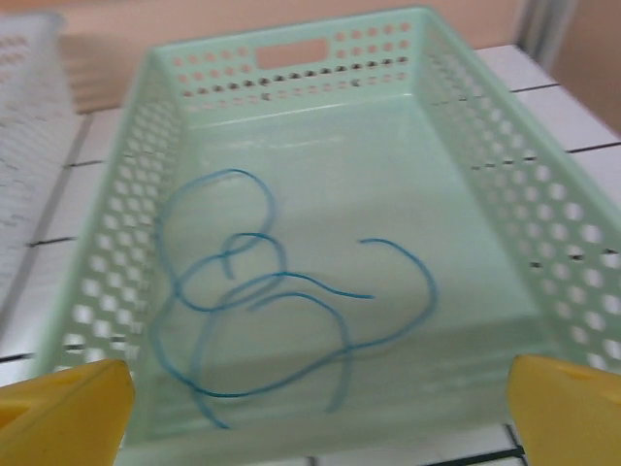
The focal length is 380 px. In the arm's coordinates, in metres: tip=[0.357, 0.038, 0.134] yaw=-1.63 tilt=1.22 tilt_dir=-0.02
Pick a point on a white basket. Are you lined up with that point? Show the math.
White basket: at (40, 120)
Going straight down, the gripper lands: below the picture
Gap right in the picture ≈ -0.229 m
Gap up in the picture ≈ 0.245 m
Picture right, in the arm's axes = (cos(yaw), sin(yaw)) = (cos(-1.63), sin(-1.63)) = (-0.059, -0.998)
Picture up, in the arm's axes = (-sin(yaw), cos(yaw)) = (0.998, -0.059)
Move = gap right × picture right + gap up × picture up = -0.229 × (-0.059, -0.998) + 0.245 × (0.998, -0.059) = (0.258, 0.214) m
Target = tip + move = (0.357, 0.038) + (0.258, 0.214) = (0.615, 0.252) m
Length of the move = √(0.258² + 0.214²) = 0.335 m
Lined up (within 0.02 m)? 0.335 ≥ 0.02, so no
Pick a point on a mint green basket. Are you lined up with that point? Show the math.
Mint green basket: at (378, 130)
Going straight down, the gripper lands: below the picture
Gap right in the picture ≈ 0.051 m
Gap up in the picture ≈ 0.277 m
Picture right, in the arm's axes = (cos(yaw), sin(yaw)) = (cos(-1.63), sin(-1.63)) = (-0.059, -0.998)
Picture up, in the arm's axes = (-sin(yaw), cos(yaw)) = (0.998, -0.059)
Move = gap right × picture right + gap up × picture up = 0.051 × (-0.059, -0.998) + 0.277 × (0.998, -0.059) = (0.273, -0.067) m
Target = tip + move = (0.357, 0.038) + (0.273, -0.067) = (0.630, -0.029) m
Length of the move = √(0.273² + (-0.067)²) = 0.281 m
Lined up (within 0.02 m)? 0.281 ≥ 0.02, so no
